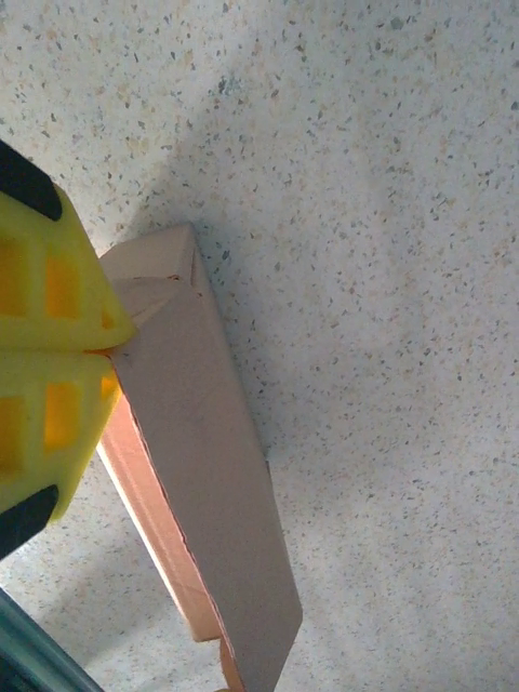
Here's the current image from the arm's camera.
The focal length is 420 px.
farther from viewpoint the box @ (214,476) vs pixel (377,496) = pixel (377,496)
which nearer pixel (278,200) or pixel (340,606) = pixel (278,200)
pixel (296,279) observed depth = 22 centimeters
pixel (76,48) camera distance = 17 centimeters
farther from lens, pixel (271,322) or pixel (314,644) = pixel (314,644)
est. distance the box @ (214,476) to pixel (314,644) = 34 centimeters
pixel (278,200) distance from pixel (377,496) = 21 centimeters
